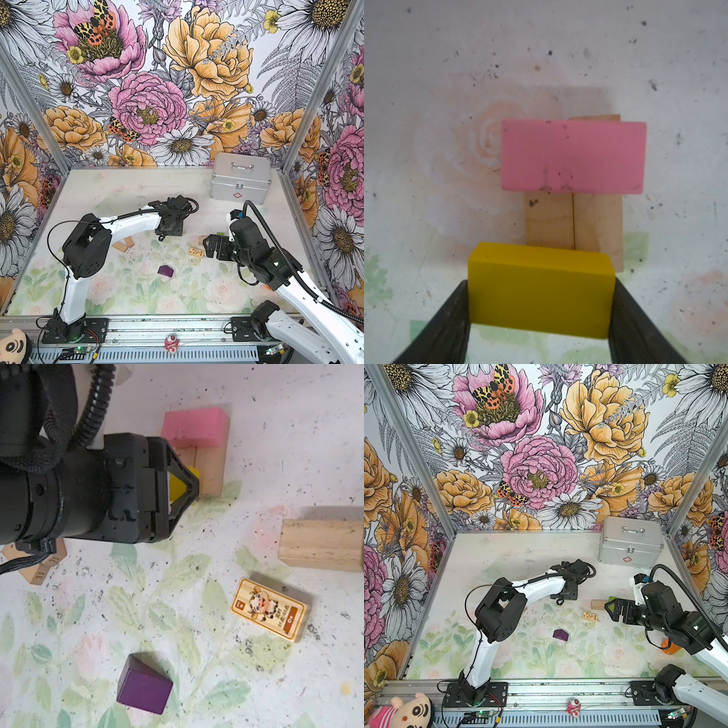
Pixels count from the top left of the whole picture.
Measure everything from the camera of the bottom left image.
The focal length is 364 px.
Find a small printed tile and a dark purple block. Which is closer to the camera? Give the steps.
Small printed tile: at (270, 610), depth: about 28.2 cm
Dark purple block: at (144, 684), depth: about 31.6 cm
Depths: 28.2 < 31.6
Closer to the camera: small printed tile
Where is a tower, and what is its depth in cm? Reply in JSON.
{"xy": [196, 444], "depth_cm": 33.7}
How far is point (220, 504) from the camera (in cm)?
33.7
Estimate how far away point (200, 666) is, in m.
0.316
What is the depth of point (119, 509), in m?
0.239
